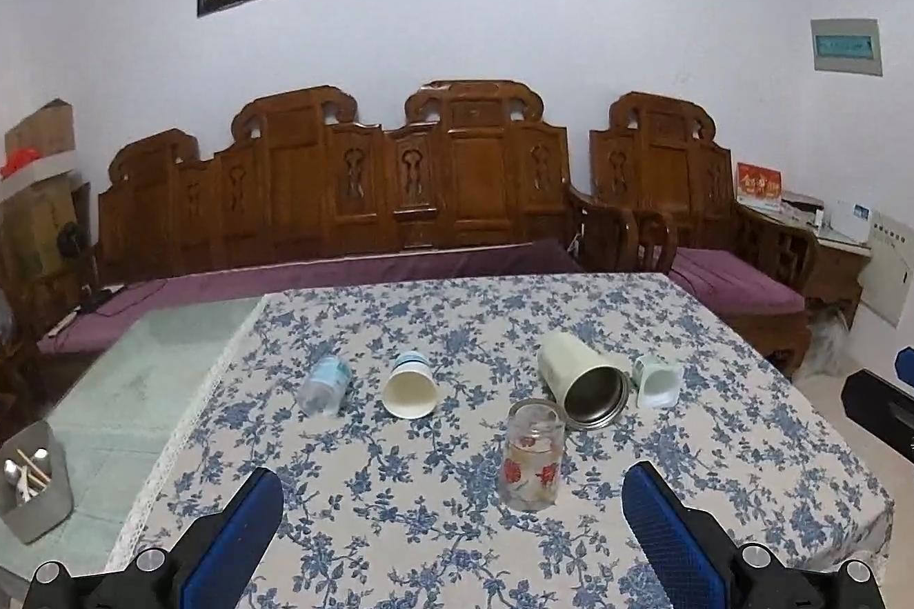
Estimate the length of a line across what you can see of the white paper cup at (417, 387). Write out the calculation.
True size ≈ 6.9 cm
Edge pixels: (388, 376), (439, 397)
Size in the image = √((439 - 388)² + (397 - 376)²) = 55 px
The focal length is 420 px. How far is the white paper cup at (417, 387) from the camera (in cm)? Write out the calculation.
Depth = focal length · true size / size in the image = 420 · 6.9 / 55 = 52.7 cm
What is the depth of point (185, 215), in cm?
146.8
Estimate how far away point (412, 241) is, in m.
1.551
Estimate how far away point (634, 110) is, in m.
1.425
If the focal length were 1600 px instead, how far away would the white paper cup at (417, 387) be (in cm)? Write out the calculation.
Depth = focal length · true size / size in the image = 1600 · 6.9 / 55 = 200.7 cm
